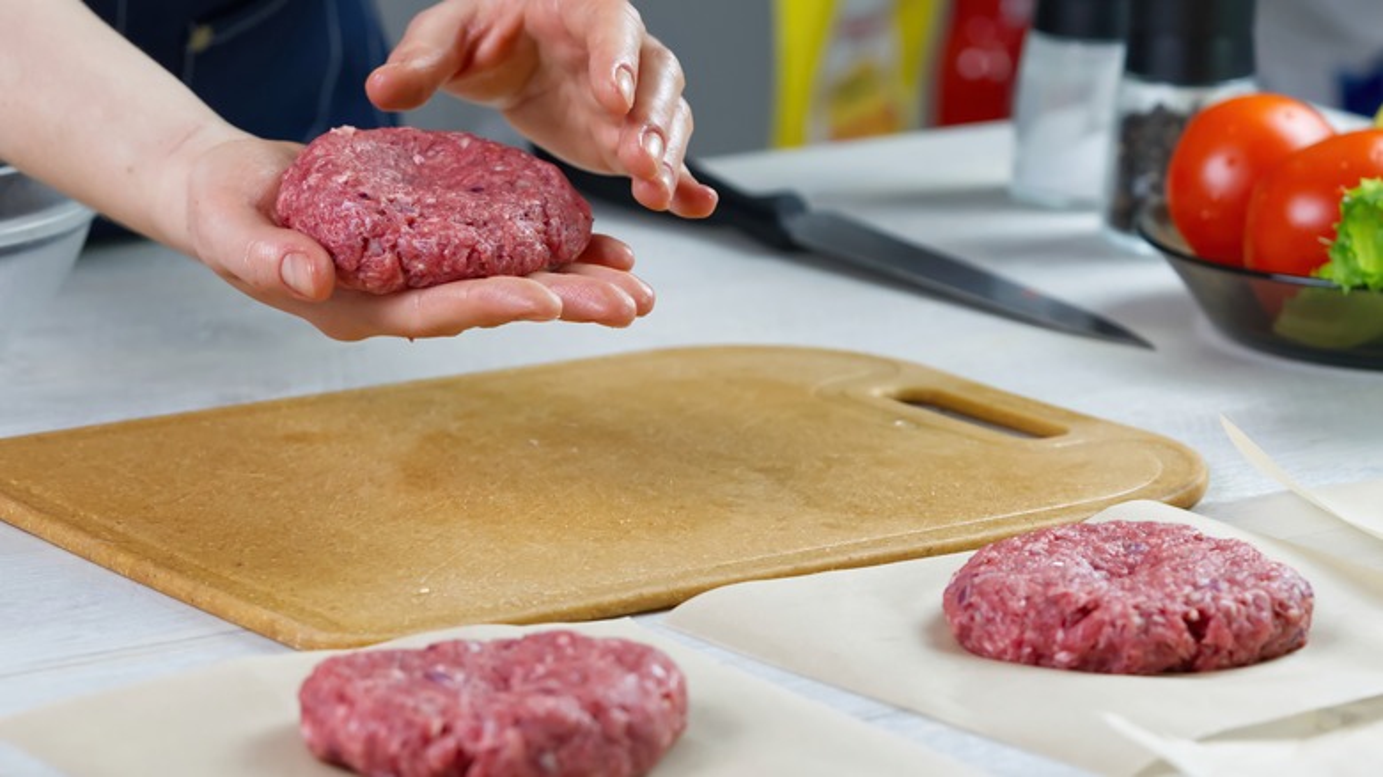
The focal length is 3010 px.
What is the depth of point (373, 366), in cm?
111.6
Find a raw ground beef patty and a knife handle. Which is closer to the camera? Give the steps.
Raw ground beef patty: pixel (1126, 600), depth ≈ 82.9 cm
Knife handle: pixel (726, 213), depth ≈ 130.7 cm
Depths: 82.9 < 130.7
Answer: raw ground beef patty
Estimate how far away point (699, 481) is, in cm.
97.2
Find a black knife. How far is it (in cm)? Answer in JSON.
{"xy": [869, 254], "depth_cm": 124.1}
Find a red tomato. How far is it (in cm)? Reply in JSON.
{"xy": [1233, 165], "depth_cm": 115.1}
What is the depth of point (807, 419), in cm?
104.3
